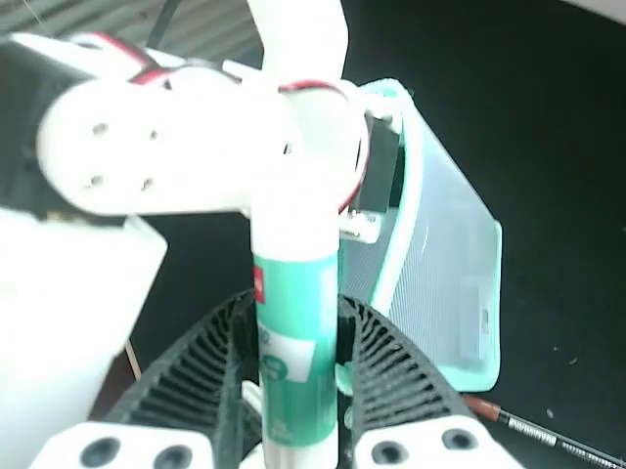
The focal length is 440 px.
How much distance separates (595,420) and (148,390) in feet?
1.08

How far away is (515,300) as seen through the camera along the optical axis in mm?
365

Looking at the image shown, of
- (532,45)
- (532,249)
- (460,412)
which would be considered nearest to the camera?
(460,412)

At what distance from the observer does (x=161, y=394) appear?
0.296ft

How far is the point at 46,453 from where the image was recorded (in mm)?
71

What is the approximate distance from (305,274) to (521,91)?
0.48m

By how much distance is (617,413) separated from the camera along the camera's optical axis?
30.2cm

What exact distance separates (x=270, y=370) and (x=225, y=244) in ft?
1.25

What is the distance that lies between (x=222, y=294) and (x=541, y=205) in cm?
31.6

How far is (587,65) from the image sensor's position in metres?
0.49

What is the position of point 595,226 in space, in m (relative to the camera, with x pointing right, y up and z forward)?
(0.247, 0.001, 0.384)

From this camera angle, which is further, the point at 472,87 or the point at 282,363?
the point at 472,87

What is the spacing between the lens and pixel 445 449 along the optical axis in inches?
2.93

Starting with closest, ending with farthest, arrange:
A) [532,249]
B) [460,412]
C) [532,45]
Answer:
1. [460,412]
2. [532,249]
3. [532,45]

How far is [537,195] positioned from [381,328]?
365mm

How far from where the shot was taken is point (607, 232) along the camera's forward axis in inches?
14.87

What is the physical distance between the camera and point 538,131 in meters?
0.46

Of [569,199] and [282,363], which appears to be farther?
[569,199]

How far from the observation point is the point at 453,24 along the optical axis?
1.968ft

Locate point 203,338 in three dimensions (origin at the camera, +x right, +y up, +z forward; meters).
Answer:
(-0.025, -0.027, 0.108)

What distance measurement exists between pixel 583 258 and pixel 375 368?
347 mm

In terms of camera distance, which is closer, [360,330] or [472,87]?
[360,330]

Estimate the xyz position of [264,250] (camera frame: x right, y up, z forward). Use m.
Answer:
(-0.011, -0.006, 0.108)
